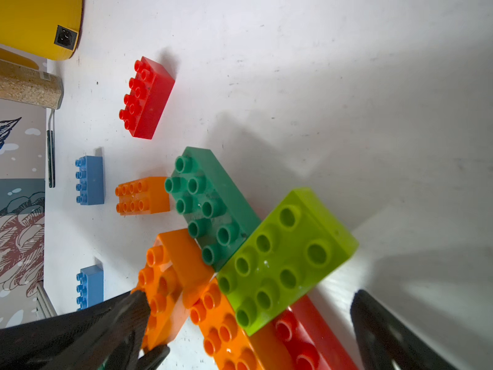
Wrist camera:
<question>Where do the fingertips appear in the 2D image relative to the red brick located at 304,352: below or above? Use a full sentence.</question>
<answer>In the 2D image, the fingertips are above the red brick located at 304,352.</answer>
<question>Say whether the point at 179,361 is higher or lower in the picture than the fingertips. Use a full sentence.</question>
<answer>The point at 179,361 is lower in the picture.</answer>
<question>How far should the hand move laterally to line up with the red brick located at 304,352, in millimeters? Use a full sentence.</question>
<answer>The horizontal offset in the image from the tool tip to the red brick located at 304,352 is 25 millimeters to the right.</answer>
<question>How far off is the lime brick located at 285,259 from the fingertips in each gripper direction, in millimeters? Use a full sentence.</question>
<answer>Relative to the jaws and in their own frame, the lime brick located at 285,259 is 14 millimeters to the right, 23 millimeters up and 1 millimeter forward.</answer>
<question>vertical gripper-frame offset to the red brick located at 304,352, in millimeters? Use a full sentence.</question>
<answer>The up/down offset of the red brick located at 304,352 from the tool axis, in the gripper frame, is 22 millimeters down.</answer>
